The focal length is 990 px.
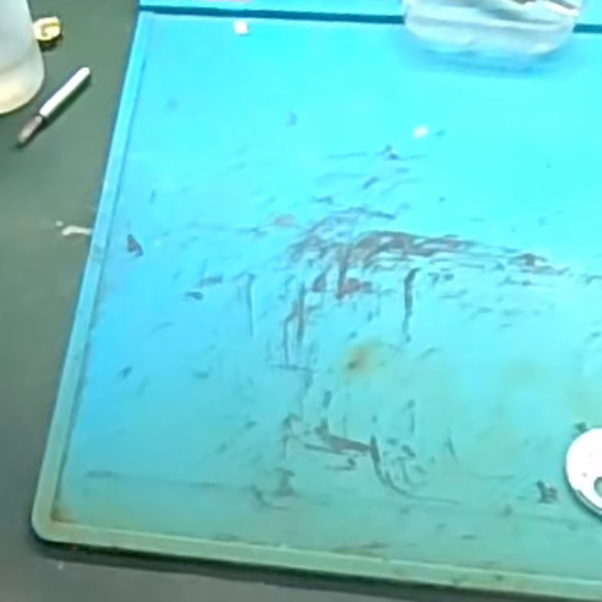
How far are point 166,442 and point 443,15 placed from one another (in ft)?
0.629

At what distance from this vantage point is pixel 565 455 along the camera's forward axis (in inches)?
11.58

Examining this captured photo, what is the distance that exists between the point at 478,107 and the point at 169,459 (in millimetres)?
167

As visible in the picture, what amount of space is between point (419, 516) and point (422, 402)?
35 millimetres

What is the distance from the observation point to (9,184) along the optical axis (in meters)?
0.339

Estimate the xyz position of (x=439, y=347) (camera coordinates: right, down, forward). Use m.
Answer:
(0.042, 0.014, 0.310)

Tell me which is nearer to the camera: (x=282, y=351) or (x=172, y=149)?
(x=282, y=351)

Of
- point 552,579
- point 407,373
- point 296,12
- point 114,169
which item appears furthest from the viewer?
point 296,12

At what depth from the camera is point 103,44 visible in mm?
372

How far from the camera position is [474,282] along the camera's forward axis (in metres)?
0.321

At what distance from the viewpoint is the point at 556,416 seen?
0.300 metres

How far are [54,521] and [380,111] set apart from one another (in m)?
0.180

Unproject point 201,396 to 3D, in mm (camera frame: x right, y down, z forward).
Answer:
(-30, 29, 299)

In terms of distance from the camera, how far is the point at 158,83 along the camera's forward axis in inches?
14.00

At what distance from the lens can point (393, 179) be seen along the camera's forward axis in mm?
340

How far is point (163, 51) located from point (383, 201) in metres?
0.102

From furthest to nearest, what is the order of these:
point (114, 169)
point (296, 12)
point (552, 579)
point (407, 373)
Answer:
point (296, 12), point (114, 169), point (407, 373), point (552, 579)

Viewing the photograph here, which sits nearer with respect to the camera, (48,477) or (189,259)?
(48,477)

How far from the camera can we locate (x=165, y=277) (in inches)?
12.47

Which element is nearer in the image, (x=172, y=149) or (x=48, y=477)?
(x=48, y=477)

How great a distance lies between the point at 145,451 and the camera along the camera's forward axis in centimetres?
28.9

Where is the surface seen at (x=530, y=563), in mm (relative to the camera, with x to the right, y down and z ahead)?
(61, 70, 277)

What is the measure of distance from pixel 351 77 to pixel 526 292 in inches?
4.05
